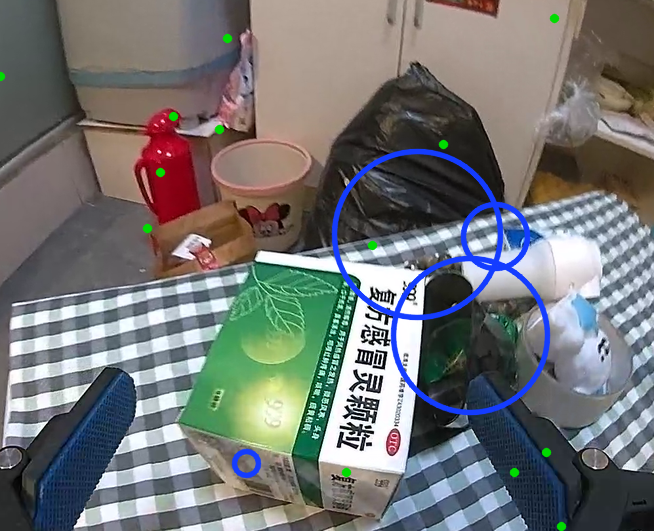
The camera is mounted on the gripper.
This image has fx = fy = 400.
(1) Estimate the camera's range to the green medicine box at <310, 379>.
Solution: The camera is 13.4 cm from the green medicine box at <310, 379>.
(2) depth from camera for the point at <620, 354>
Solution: Around 20.4 cm.
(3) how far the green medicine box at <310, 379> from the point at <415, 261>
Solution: 17.2 cm
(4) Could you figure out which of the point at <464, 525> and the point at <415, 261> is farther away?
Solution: Probably the point at <415, 261>.
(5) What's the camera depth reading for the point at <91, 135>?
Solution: Around 102.9 cm.
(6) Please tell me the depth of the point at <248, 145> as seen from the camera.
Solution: It's about 98.2 cm away.
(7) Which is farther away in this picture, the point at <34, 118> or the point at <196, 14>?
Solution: The point at <34, 118> is deeper.
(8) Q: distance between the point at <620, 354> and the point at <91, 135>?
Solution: ~129.9 cm
